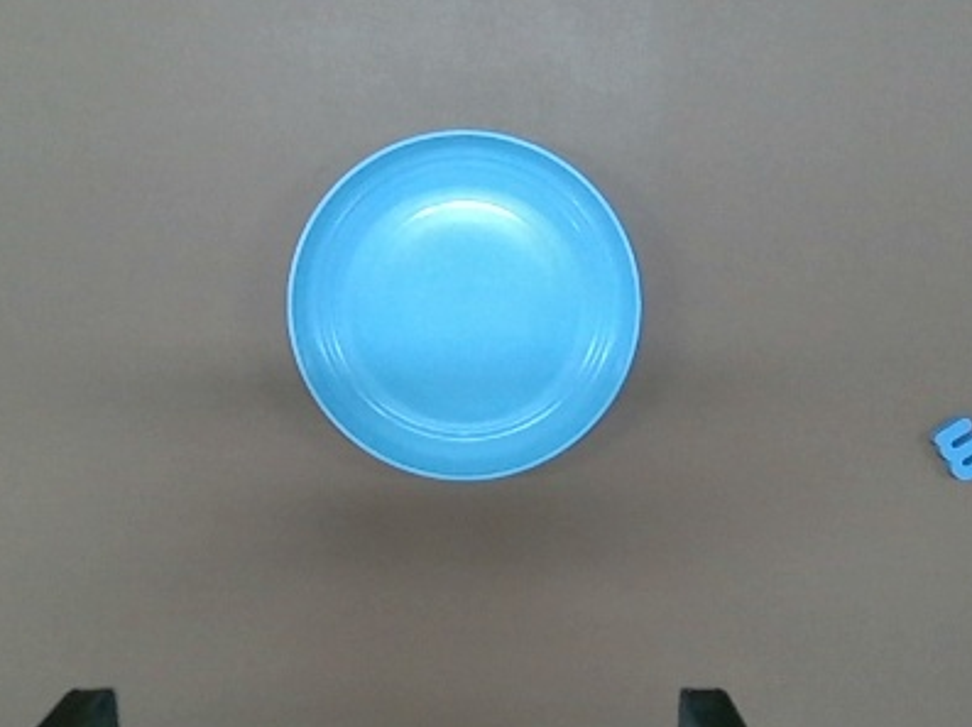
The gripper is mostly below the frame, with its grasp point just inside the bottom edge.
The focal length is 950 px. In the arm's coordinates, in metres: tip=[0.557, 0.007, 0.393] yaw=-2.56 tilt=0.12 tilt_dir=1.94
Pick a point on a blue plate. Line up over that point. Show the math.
Blue plate: at (463, 307)
Going straight down, the gripper lands at: (460, 318)
Gap right in the image ≈ 0.002 m
Gap up in the image ≈ 0.006 m
Image right, in the arm's axes = (cos(yaw), sin(yaw)) = (cos(-2.56), sin(-2.56)) = (-0.836, -0.549)
Image up, in the arm's axes = (-sin(yaw), cos(yaw)) = (0.549, -0.836)
Move = gap right · image right + gap up · image up = 0.002 · (-0.836, -0.549) + 0.006 · (0.549, -0.836) = (0.002, -0.006) m
Goal = tip + move = (0.557, 0.007) + (0.002, -0.006) = (0.559, 0.001) m
Distance to move = √(0.002² + (-0.006)²) = 0.006 m
Lined up before the move (within 0.02 m)? 0.006 < 0.02, so yes
